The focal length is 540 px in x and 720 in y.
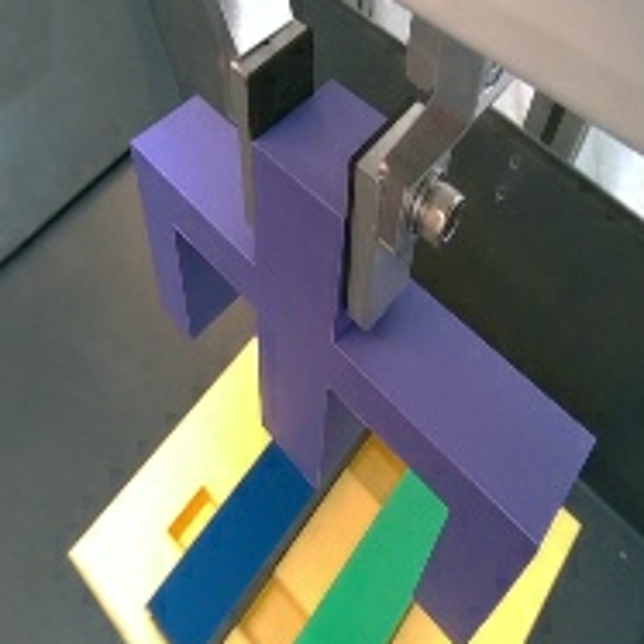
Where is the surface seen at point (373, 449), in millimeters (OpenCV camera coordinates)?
(36, 68, 378)

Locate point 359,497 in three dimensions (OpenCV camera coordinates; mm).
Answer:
(24, 86, 346)

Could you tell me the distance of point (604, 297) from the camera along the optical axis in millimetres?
360

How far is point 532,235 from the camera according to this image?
0.38 m

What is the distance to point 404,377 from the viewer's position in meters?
0.15

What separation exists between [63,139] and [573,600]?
1.688 feet

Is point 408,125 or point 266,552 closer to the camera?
point 408,125

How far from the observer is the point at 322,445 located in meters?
0.18

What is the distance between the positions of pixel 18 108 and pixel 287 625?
406mm

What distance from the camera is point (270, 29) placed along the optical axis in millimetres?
134

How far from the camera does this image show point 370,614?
0.955 feet

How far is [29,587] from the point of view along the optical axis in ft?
1.17

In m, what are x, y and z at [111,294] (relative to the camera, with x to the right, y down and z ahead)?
(-0.184, -0.018, 0.463)

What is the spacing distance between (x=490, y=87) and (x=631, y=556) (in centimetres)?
38.8

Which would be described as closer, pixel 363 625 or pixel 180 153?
pixel 180 153

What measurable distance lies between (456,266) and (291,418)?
0.892 ft

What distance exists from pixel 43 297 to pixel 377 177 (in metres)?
0.43

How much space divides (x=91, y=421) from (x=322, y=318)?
32.5 centimetres

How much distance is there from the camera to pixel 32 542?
37.0cm

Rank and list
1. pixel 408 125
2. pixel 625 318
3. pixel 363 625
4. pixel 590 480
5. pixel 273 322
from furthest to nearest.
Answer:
pixel 590 480 > pixel 625 318 > pixel 363 625 > pixel 273 322 > pixel 408 125

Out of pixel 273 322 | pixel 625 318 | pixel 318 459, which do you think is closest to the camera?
pixel 273 322

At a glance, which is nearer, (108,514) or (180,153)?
(180,153)

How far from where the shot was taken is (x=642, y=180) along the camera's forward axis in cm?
48.3
